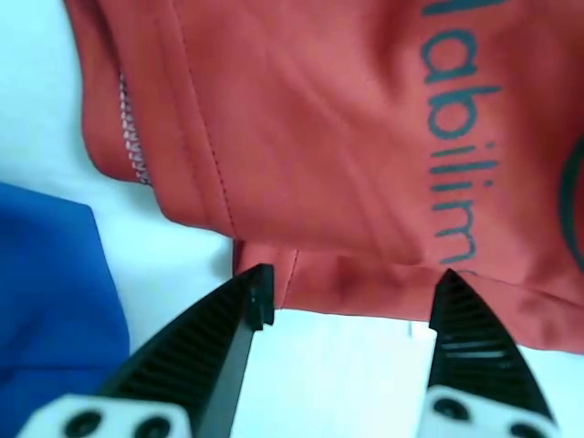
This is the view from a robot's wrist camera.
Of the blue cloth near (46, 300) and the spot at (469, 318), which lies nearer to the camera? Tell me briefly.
The nearer one is the spot at (469, 318).
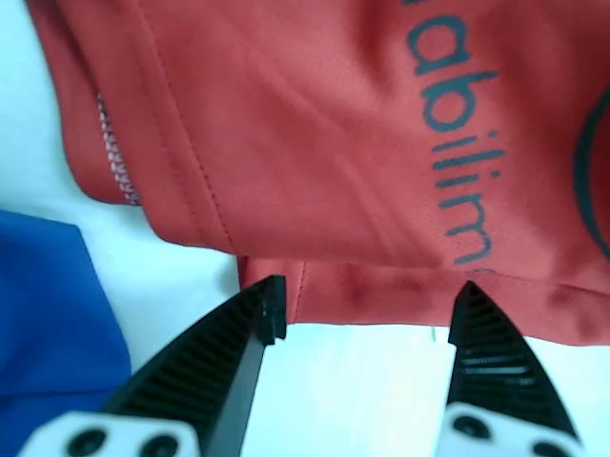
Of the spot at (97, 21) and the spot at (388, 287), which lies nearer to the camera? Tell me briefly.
The nearer one is the spot at (97, 21).
